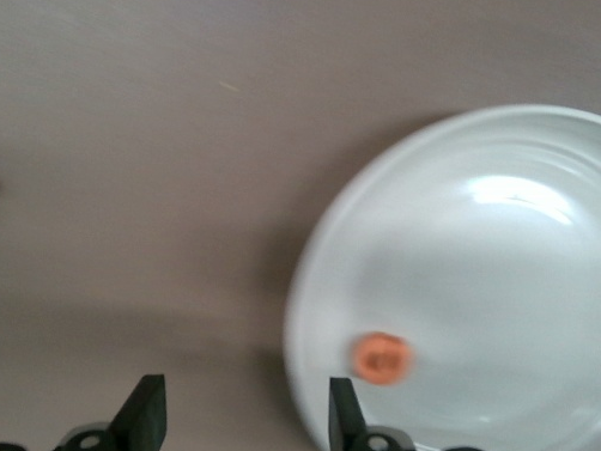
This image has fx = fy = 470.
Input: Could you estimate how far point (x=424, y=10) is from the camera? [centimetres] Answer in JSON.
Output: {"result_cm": 20.7}
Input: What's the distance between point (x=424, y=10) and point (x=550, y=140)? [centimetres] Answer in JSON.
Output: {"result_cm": 7.9}
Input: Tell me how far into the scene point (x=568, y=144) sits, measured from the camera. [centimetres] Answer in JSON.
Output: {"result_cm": 20.7}
